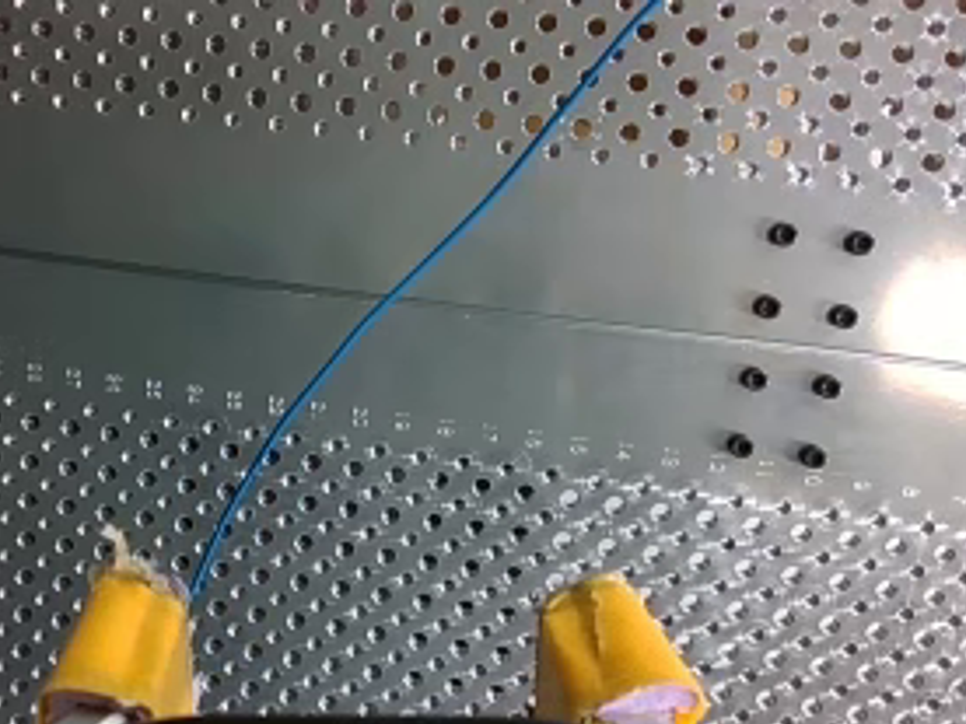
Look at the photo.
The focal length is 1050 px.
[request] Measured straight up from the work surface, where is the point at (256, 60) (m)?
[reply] 0.000
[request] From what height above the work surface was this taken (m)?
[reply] 0.471
